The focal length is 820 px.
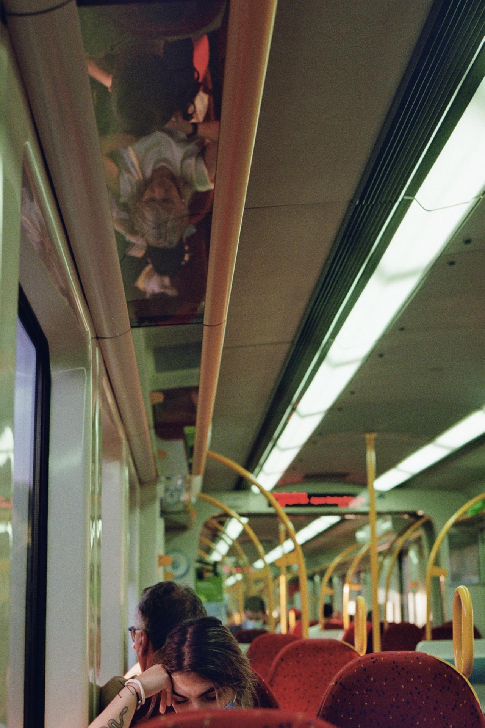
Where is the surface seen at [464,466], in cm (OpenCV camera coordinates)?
(299, 137, 1102)

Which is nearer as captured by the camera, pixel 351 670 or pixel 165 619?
pixel 351 670

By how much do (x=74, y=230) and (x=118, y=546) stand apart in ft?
10.6

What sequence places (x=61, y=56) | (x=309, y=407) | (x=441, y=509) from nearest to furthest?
1. (x=61, y=56)
2. (x=309, y=407)
3. (x=441, y=509)

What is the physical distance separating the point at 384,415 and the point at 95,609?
607cm

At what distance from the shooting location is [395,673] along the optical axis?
2156 millimetres

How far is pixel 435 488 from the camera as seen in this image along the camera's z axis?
12.8 metres

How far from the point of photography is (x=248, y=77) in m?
1.46

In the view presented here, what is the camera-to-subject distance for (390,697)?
2.12 metres

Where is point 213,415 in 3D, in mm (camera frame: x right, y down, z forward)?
(-297, 520, 8297)

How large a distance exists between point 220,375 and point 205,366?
274 cm

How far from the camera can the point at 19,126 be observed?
1.53m

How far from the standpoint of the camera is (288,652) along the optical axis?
381 cm

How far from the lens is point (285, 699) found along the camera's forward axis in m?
3.68

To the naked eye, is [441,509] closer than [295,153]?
No

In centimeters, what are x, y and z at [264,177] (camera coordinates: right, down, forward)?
(9, -78, 343)

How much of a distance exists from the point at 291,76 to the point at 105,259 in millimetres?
1025

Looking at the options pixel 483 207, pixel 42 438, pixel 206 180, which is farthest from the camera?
pixel 483 207

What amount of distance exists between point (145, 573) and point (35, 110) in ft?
21.5

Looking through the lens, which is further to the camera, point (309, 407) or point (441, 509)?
point (441, 509)

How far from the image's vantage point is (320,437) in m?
9.38

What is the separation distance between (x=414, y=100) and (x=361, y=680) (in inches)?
77.7

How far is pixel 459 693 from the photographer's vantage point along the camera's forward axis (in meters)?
2.10
